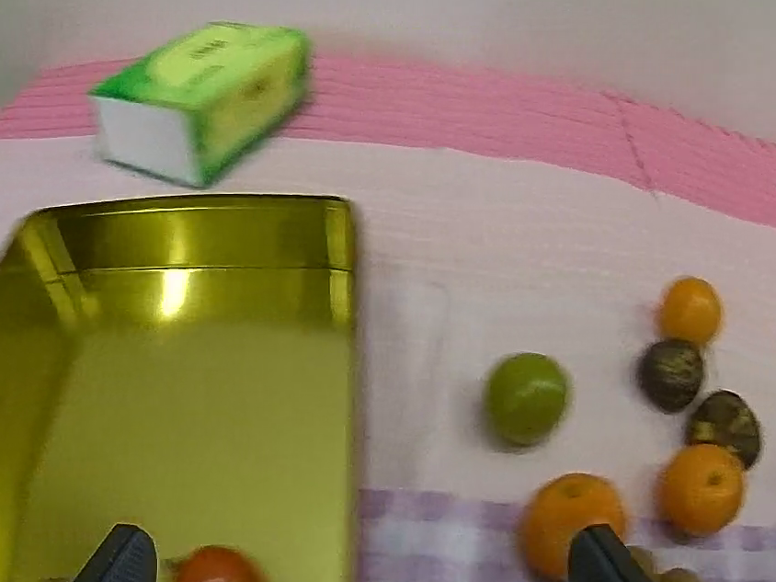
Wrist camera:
Q: Does the width of the green fruit at [527, 394] exceed 0.08 meters?
a) No b) Yes
A: a
Q: Depth to the green fruit at [527, 394], please.
a) 0.218 meters b) 0.103 meters c) 0.459 meters d) 0.968 meters
A: a
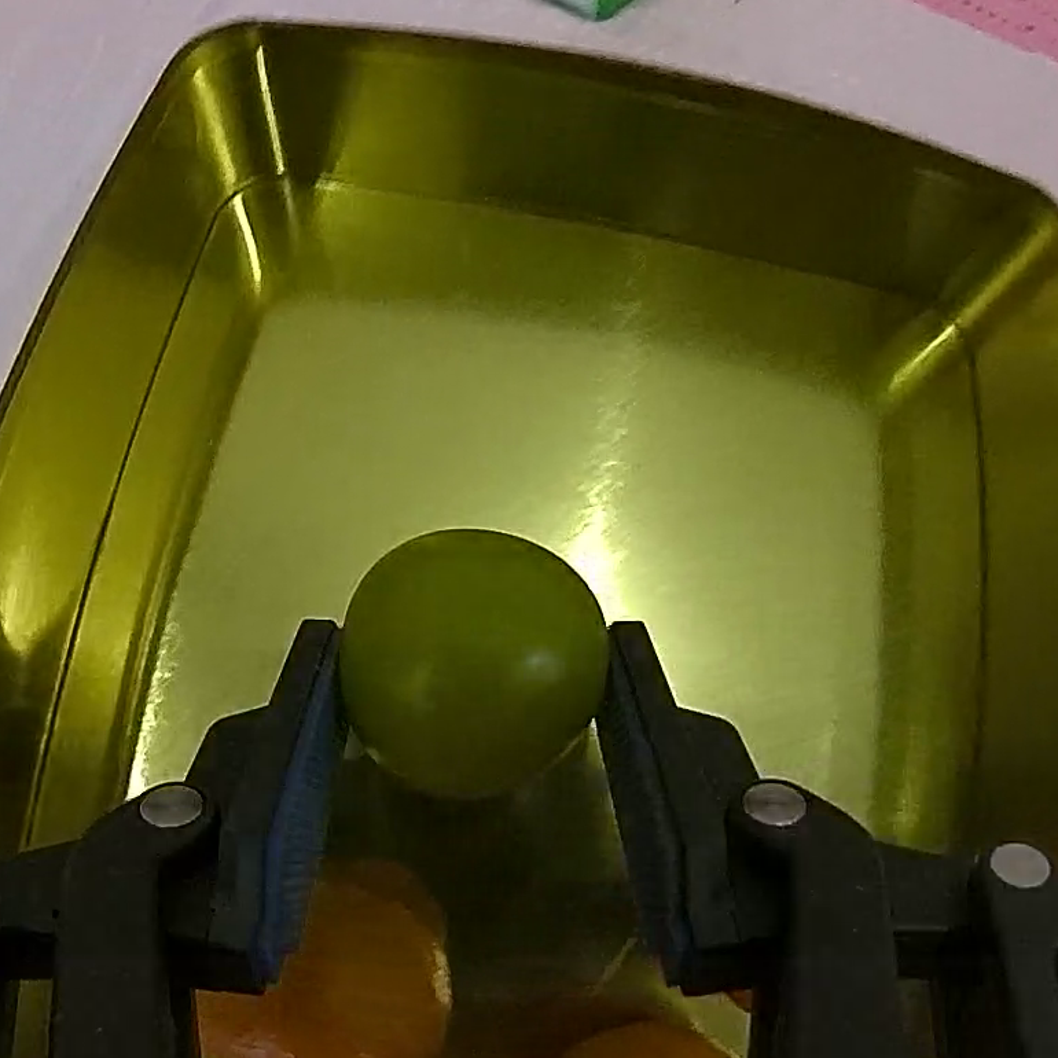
Q: Depth to the large orange at [315, 1054], please.
a) 0.060 meters b) 0.128 meters c) 0.088 meters d) 0.187 meters
A: c
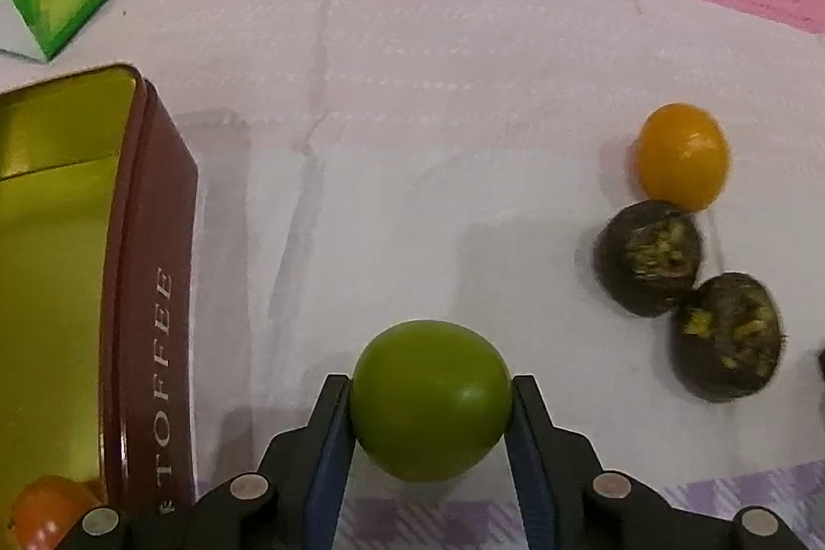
Q: Depth to the large orange at [680, 158], please.
a) 0.106 meters b) 0.154 meters
A: b
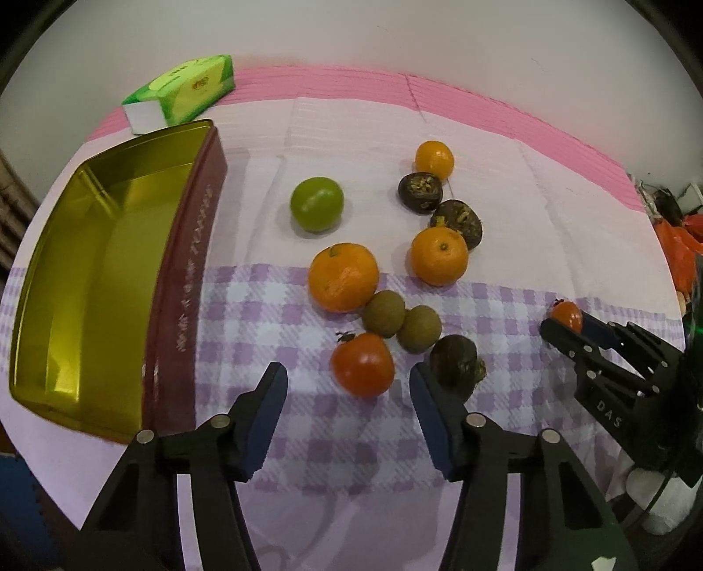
Q: Depth to the red tomato at [362, 365], please.
a) 0.127 meters b) 0.090 meters c) 0.064 meters d) 0.180 meters
A: a
